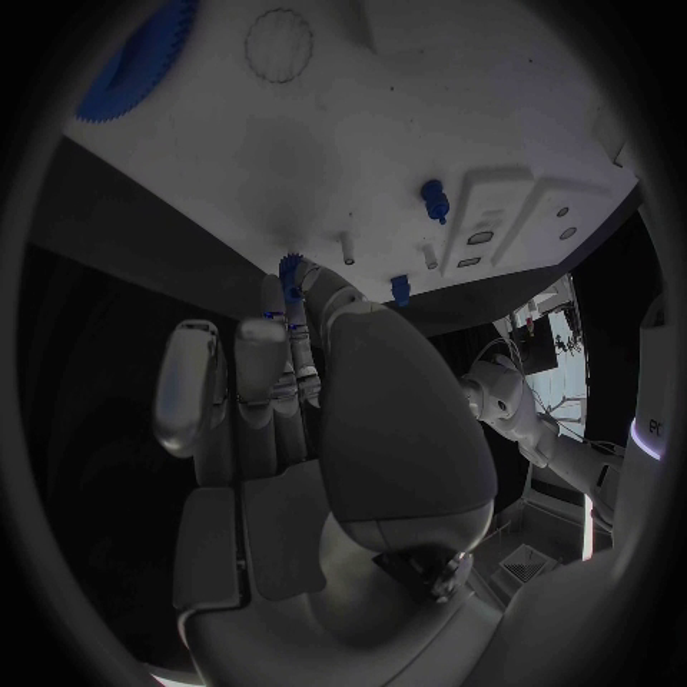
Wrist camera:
how far past the point at 355,156 is the point at 493,289, depth-wise
(1) 117 mm
(2) 459 mm
(3) 291 mm
(4) 184 mm
4

how far past the point at 387,185 is the point at 438,278, depth-wise
(1) 481 mm
(2) 114 mm
(3) 234 mm
(4) 56 mm
2

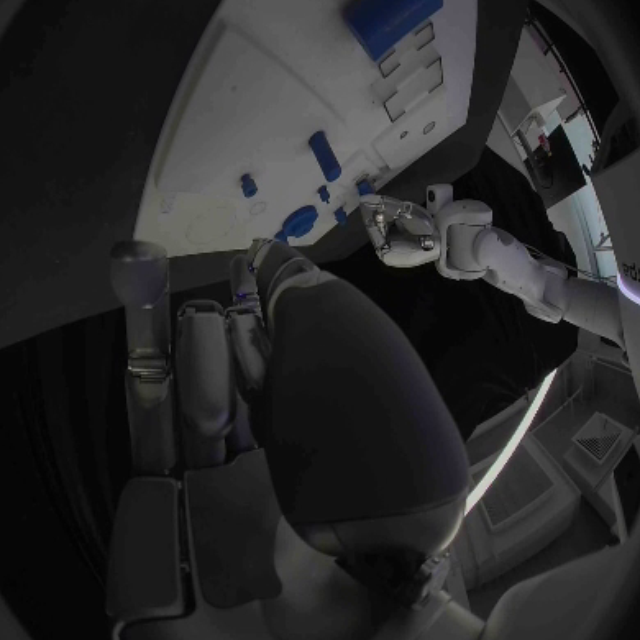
how far past the point at 402,128 is the point at 404,151, depth-wise
(1) 59 mm
(2) 29 mm
1

how far past the point at 196,118 is the point at 466,191, depth-wise
(1) 921 mm
(2) 468 mm
1

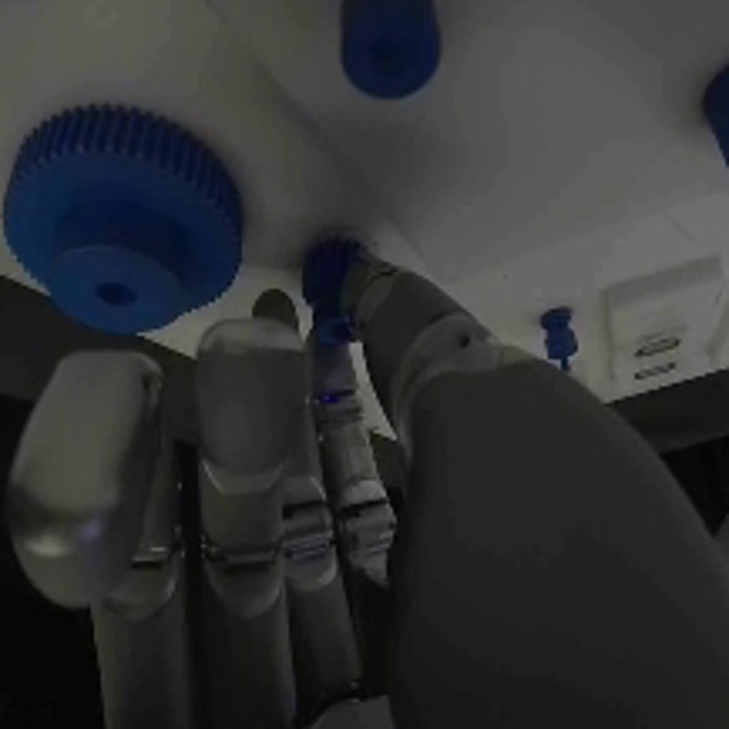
how far past the point at 700,99 is the point at 680,404, depth-wise
(1) 271 mm
(2) 738 mm
(3) 1219 mm
(4) 447 mm
1

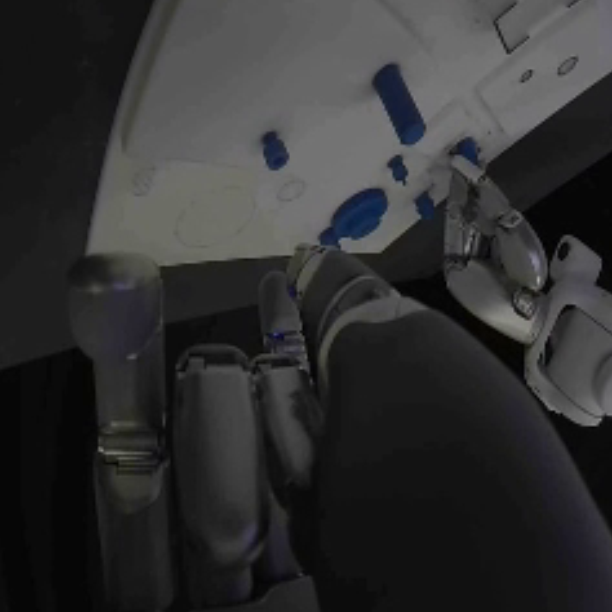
how far past the point at 259,78 is the point at 466,68, depth-wise
(1) 105 mm
(2) 59 mm
2

